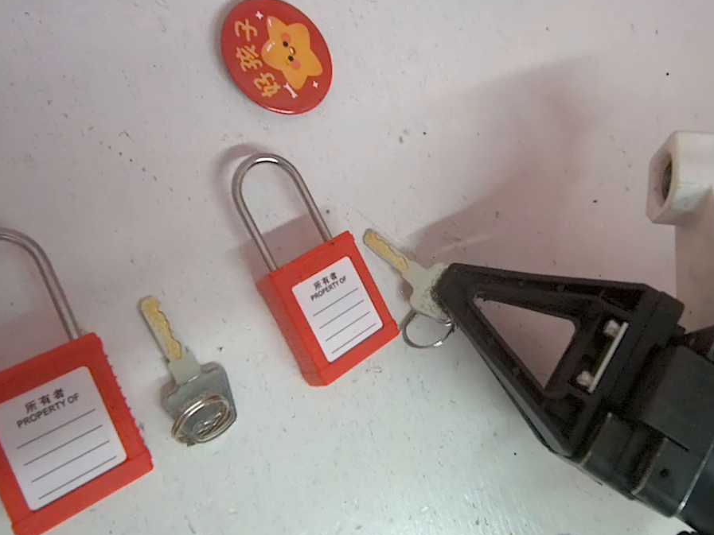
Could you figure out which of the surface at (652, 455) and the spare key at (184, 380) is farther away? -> spare key at (184, 380)
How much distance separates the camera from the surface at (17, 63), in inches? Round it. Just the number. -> 8
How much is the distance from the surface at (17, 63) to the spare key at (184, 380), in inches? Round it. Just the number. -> 5
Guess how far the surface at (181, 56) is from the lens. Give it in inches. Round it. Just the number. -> 9
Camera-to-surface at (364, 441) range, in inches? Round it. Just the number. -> 9
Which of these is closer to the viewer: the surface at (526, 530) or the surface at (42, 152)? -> surface at (42, 152)
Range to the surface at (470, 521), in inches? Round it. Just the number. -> 9
